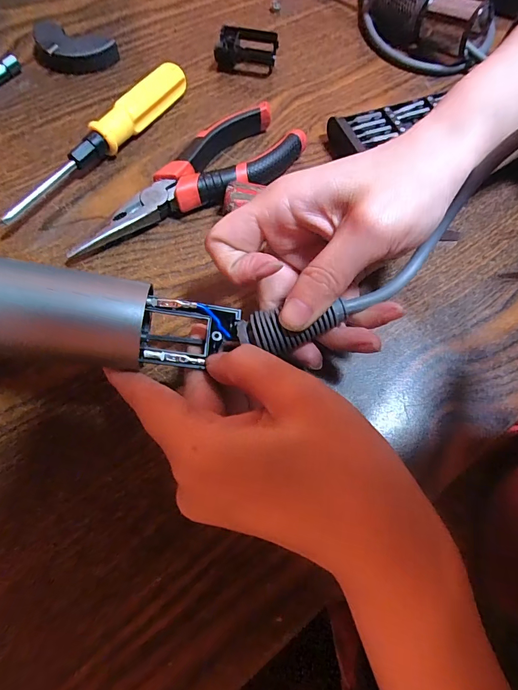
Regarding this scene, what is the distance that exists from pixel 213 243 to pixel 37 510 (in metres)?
0.140

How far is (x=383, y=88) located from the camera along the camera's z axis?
283 mm

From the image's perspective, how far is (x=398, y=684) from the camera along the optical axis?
0.123 metres

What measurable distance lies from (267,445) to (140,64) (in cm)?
30.3

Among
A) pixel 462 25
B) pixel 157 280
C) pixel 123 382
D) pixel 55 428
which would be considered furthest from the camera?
pixel 462 25

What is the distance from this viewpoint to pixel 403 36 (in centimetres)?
30.0

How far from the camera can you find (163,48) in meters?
0.286

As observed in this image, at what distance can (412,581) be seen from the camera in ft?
0.392

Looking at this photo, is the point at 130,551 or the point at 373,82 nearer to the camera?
the point at 130,551

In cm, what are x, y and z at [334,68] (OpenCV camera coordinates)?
(5.8, -21.3, 28.8)

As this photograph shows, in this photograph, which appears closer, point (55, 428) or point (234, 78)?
point (55, 428)

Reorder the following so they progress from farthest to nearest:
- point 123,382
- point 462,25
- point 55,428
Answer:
point 462,25 > point 55,428 > point 123,382

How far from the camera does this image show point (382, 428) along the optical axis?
0.611 feet

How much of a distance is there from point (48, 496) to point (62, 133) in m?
0.229

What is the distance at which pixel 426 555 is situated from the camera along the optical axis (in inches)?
4.75

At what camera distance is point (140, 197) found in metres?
0.217

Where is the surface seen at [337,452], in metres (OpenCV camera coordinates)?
(0.025, 0.035, 0.121)

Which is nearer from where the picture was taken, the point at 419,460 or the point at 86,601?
the point at 86,601

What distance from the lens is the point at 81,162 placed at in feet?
0.745

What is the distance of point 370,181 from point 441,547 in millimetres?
134

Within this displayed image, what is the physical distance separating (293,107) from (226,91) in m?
0.051

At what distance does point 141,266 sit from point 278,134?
0.138 meters

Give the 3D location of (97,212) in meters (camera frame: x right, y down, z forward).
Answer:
(-0.098, -0.080, 0.227)
